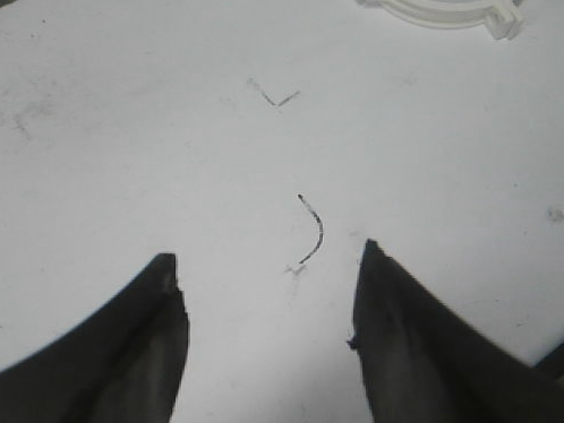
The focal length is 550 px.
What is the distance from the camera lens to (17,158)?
35.0 cm

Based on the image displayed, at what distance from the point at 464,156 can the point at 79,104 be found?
0.247 m

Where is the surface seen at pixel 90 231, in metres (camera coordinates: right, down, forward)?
(-0.115, 0.012, 0.336)

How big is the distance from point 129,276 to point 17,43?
184 mm

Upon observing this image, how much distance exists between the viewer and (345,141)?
13.60 inches

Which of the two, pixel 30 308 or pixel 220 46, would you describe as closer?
pixel 30 308

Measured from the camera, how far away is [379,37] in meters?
0.365

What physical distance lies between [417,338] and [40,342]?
0.931 ft

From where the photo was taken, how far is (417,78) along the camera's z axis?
356 mm

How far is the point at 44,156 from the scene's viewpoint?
1.148 ft

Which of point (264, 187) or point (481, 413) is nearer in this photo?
point (481, 413)

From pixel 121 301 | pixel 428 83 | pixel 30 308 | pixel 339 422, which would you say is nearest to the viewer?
pixel 121 301

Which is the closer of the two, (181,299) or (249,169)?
(181,299)

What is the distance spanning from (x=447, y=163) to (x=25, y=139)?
26.6 centimetres

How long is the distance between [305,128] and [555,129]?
0.153 meters

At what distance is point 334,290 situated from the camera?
322 mm

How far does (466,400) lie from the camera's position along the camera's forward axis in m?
0.073

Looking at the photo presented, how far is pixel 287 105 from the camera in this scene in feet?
1.161

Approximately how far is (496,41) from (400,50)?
0.063 meters

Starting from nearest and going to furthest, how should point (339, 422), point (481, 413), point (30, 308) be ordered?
point (481, 413) → point (339, 422) → point (30, 308)

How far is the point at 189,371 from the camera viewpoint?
0.311 meters

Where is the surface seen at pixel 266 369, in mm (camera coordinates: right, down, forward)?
(-8, 85, 311)

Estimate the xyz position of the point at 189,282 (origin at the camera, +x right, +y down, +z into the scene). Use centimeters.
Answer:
(-5.3, 4.1, 32.6)
